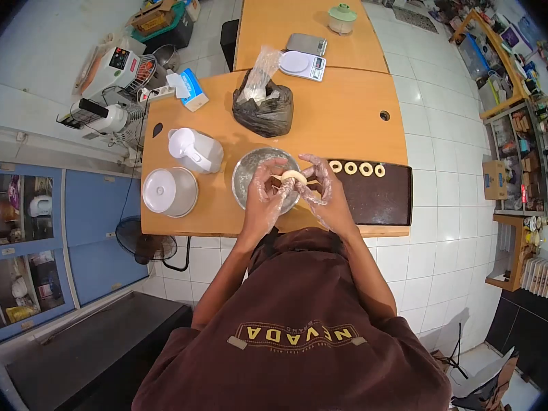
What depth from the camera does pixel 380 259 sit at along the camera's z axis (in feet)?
4.645

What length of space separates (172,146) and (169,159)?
0.268 m

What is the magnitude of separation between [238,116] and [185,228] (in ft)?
1.672

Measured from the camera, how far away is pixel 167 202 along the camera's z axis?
27.99 inches

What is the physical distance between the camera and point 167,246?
150.9 cm

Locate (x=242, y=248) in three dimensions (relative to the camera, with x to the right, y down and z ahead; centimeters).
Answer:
(-5.6, 7.6, 36.8)

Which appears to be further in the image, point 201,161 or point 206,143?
point 206,143

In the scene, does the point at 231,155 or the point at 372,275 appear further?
the point at 231,155

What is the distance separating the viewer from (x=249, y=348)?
0.201m

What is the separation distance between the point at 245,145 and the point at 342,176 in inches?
15.55

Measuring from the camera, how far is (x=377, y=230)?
0.743m

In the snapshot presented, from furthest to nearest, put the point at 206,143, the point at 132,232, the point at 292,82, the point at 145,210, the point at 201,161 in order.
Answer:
1. the point at 132,232
2. the point at 145,210
3. the point at 292,82
4. the point at 206,143
5. the point at 201,161

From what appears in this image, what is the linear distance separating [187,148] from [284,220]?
17.04 inches

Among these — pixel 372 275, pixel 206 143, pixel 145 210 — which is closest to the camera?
pixel 372 275

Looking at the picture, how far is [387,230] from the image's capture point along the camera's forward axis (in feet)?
2.421

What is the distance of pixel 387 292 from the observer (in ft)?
1.210

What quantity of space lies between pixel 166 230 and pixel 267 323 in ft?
2.552

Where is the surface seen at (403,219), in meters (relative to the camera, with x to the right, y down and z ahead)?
(0.515, 0.050, 0.727)

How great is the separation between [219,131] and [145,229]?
22.09 inches

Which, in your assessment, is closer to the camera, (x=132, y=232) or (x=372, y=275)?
(x=372, y=275)

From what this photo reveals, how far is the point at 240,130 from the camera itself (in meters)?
0.823

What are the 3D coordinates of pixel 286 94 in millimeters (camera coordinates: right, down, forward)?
(44, -396, 679)

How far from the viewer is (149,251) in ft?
4.417
